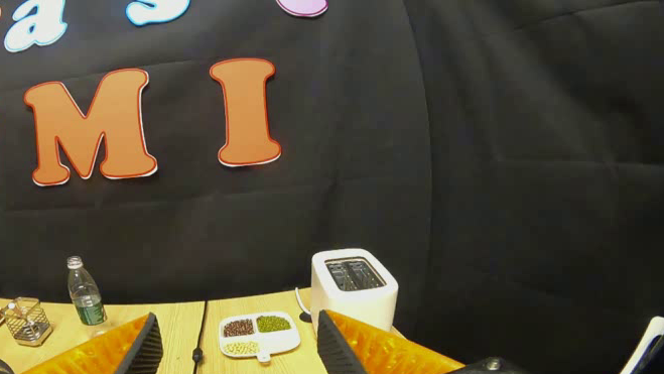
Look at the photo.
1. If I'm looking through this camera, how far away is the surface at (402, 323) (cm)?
102.1 centimeters from the camera.
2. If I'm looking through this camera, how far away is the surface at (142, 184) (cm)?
71.0 centimeters from the camera.
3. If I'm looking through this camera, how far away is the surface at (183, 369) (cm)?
44.7 centimeters from the camera.
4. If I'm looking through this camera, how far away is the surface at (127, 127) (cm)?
68.1 centimeters from the camera.
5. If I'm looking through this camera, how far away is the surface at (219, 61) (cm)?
75.9 centimeters from the camera.
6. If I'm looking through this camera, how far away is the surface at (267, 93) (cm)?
81.1 centimeters from the camera.
